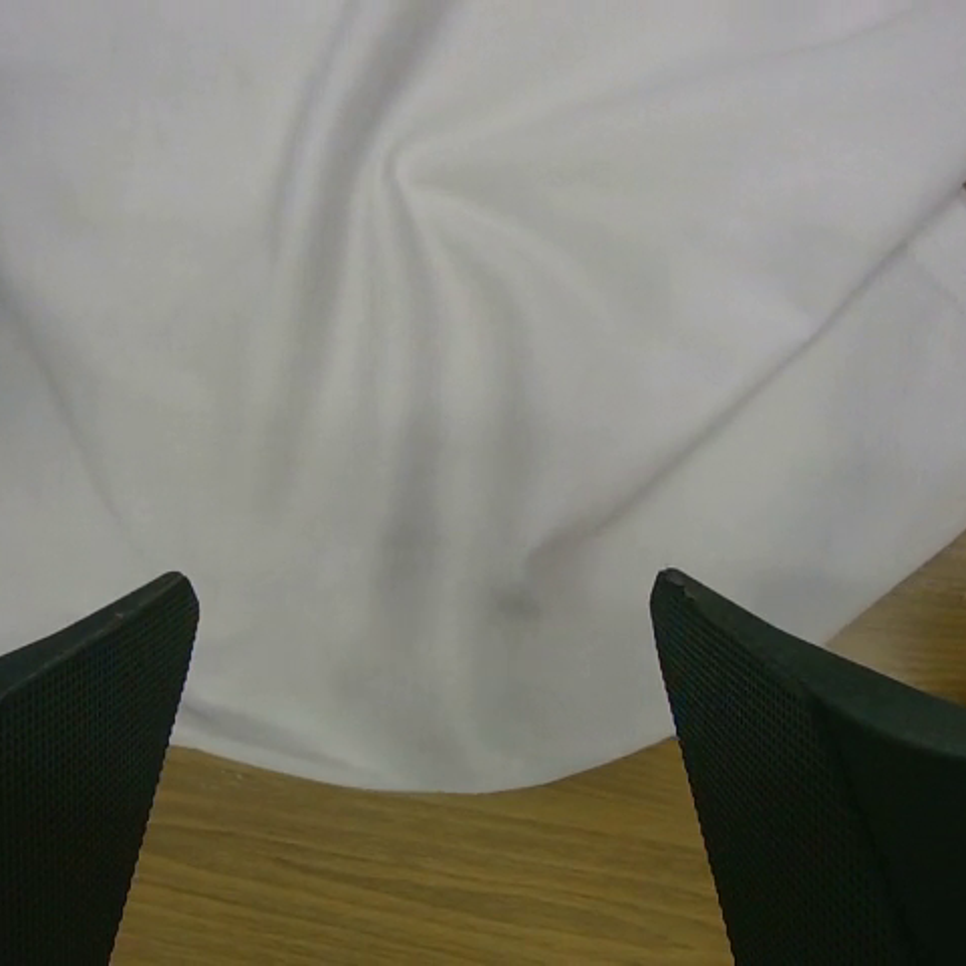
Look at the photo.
Query: The hem at pixel <405, 745>: nearer than 290 mm to the end effector's fingertips?
Result: Yes
